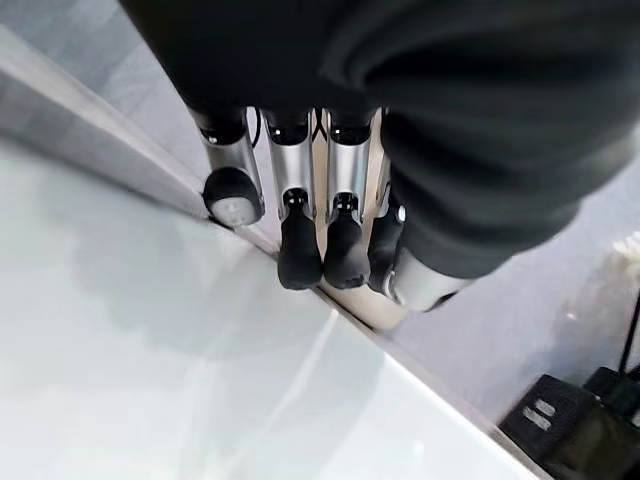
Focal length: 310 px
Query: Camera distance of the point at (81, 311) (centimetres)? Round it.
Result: 6cm.
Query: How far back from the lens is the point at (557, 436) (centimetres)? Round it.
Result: 16cm.
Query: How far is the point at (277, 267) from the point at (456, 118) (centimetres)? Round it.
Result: 9cm.
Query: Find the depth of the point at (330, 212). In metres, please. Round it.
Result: 0.13m.
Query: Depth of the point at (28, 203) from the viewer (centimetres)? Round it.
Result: 7cm.
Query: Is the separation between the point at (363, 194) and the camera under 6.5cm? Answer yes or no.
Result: No.
